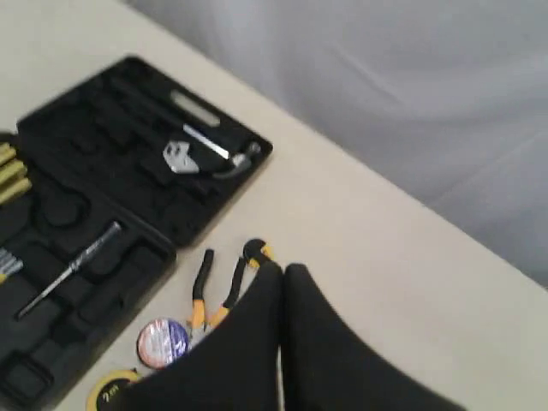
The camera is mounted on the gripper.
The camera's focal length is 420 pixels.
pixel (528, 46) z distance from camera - 71 cm
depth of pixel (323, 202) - 62 cm
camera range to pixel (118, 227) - 49 cm
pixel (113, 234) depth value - 48 cm
